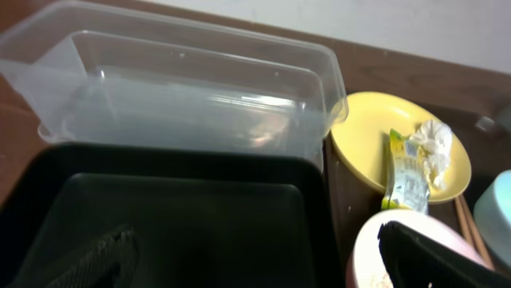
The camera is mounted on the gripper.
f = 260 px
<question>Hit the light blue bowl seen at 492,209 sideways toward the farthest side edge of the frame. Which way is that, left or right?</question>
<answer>Left</answer>
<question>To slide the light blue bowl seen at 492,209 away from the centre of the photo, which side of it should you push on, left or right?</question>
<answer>Left</answer>
